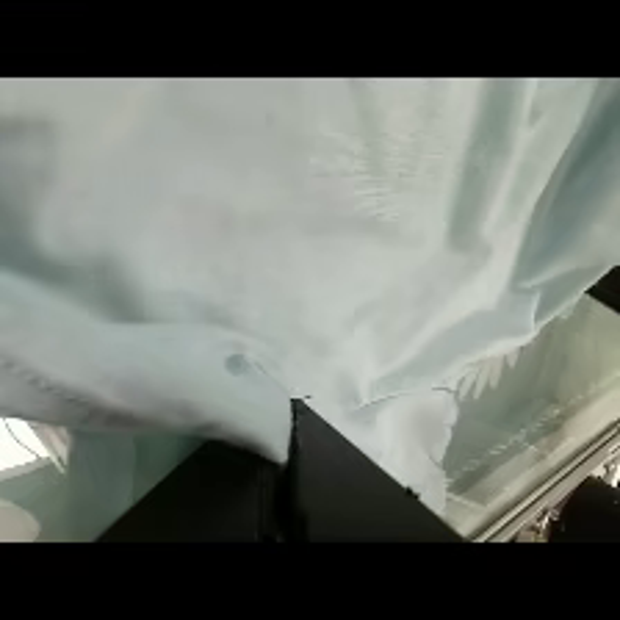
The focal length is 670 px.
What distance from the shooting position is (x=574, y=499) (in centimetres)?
57.8

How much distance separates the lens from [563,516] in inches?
22.62
